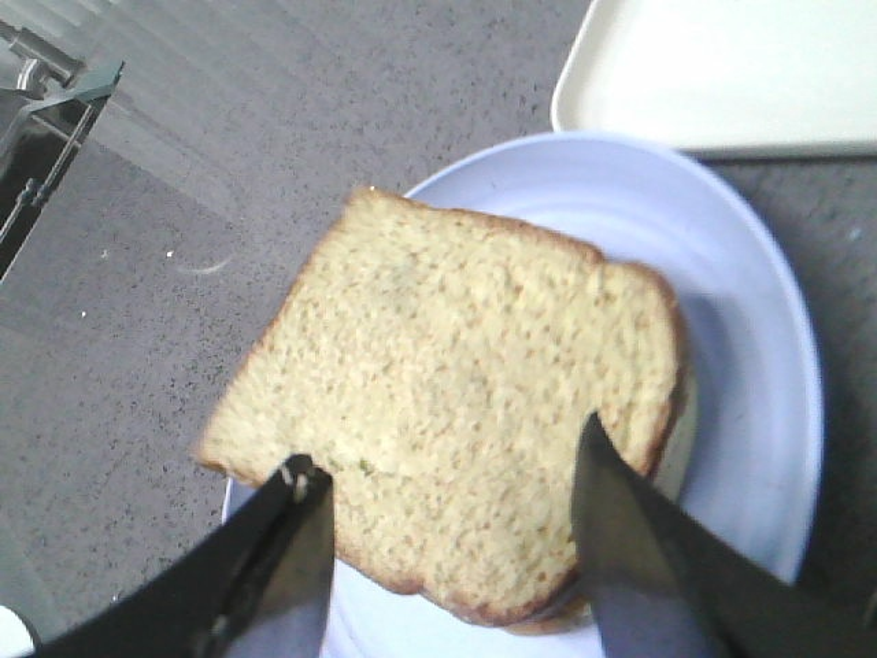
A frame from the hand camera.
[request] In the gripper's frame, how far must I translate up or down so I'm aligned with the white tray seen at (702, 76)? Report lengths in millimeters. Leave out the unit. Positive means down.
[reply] -65
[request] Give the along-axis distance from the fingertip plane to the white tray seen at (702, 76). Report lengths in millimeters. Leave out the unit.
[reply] 163
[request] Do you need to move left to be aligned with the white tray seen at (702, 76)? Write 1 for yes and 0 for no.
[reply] 0
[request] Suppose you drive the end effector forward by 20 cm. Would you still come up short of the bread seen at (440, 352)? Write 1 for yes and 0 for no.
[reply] 0
